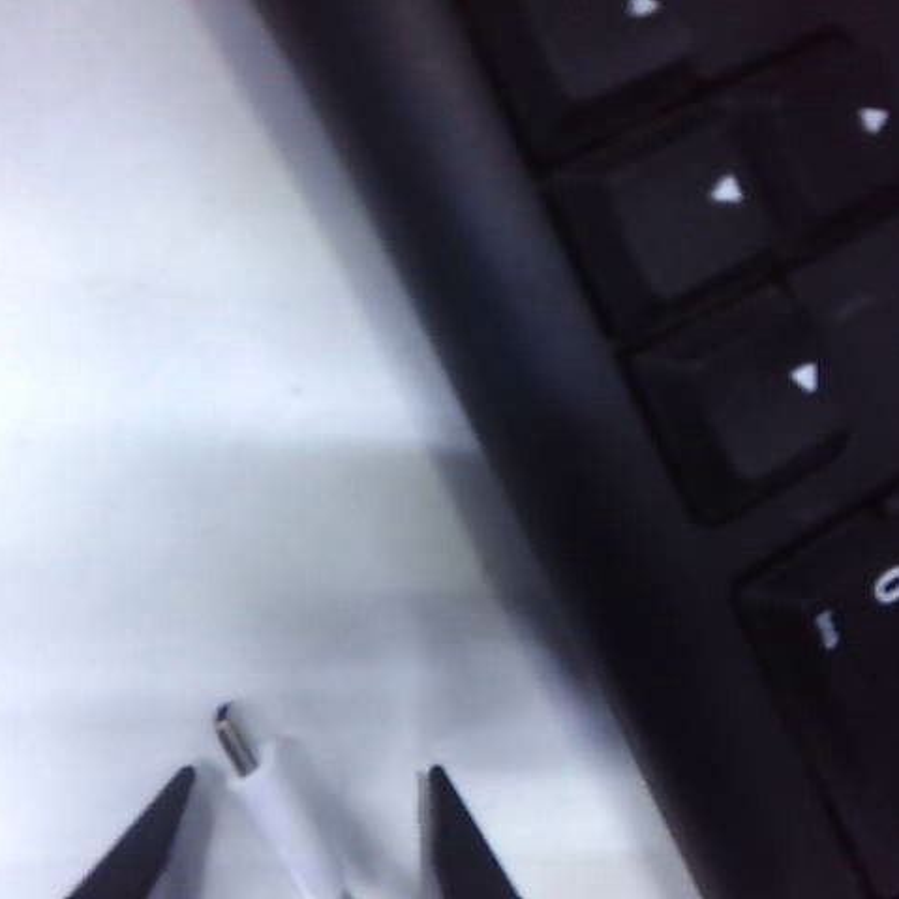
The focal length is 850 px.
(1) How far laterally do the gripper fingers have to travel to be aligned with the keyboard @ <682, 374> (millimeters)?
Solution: 37 mm to the right
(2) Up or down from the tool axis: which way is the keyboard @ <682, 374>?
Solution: up
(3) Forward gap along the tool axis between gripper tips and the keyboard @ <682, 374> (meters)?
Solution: approximately 0.014 m
